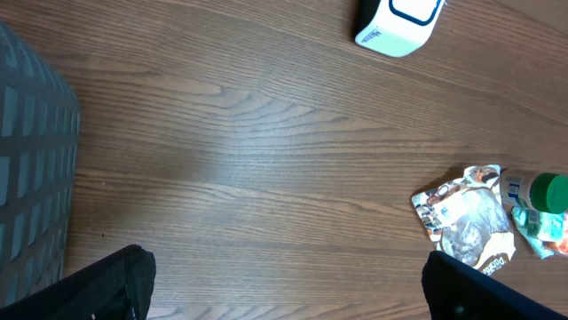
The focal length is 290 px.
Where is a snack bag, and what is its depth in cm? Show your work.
Location: (460, 212)
Opposite edges: (435, 244), (503, 209)
Size in the image = √((503 - 435)² + (244 - 209)²) = 76 px
Physical size ≈ 12.1 cm
Depth = focal length × physical size / size in the image = 290 × 12.1 / 76 = 46.2 cm
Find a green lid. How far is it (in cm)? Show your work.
Location: (548, 189)
Opposite edges: (549, 173), (549, 212)
Size in the image = 212 - 173 = 39 px
Physical size ≈ 6.1 cm
Depth = focal length × physical size / size in the image = 290 × 6.1 / 39 = 45.4 cm
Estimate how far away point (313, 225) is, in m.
0.418
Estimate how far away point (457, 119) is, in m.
0.490
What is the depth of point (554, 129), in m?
0.575
